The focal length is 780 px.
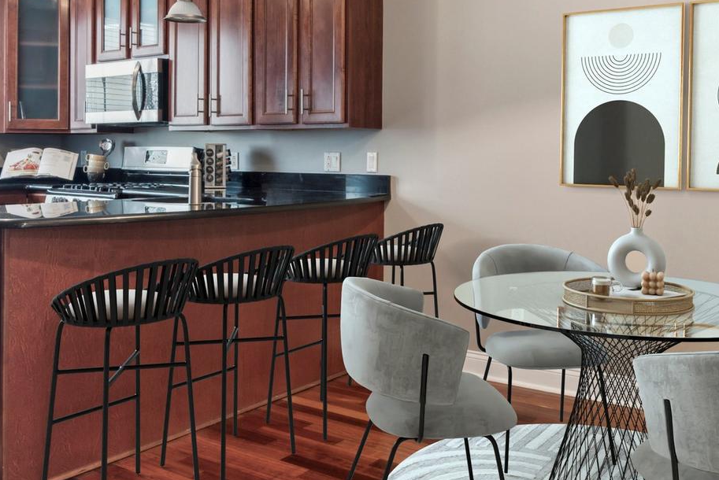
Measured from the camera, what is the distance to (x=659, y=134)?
3557 millimetres

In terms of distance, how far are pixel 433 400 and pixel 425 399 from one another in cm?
6

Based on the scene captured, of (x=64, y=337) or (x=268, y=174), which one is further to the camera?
(x=268, y=174)

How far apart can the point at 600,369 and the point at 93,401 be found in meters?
1.91

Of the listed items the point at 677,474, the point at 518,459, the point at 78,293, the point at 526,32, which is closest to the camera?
the point at 677,474

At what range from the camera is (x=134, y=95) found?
5241 mm

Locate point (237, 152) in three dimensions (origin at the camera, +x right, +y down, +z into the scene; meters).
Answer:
(-0.82, -0.61, 5.30)

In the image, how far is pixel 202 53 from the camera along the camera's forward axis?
489 cm

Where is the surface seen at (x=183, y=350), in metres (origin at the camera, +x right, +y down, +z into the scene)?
(-0.77, 0.47, 3.57)

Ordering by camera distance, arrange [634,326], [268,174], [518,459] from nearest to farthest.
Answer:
[634,326] → [518,459] → [268,174]

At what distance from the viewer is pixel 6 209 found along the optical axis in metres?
3.24

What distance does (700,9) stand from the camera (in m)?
3.35

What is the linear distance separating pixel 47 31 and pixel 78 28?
0.98 feet

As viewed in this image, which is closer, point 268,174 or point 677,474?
point 677,474

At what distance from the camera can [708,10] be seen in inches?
131

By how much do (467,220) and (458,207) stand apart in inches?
3.5

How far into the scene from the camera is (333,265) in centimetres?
358

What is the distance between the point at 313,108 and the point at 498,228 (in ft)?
4.04

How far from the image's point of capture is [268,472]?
3104mm

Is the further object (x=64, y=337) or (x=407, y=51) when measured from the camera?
(x=407, y=51)

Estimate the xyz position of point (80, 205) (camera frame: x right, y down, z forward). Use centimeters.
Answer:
(-124, -17, 356)

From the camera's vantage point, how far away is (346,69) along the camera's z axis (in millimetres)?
4220

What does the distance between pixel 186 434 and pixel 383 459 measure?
0.90 meters
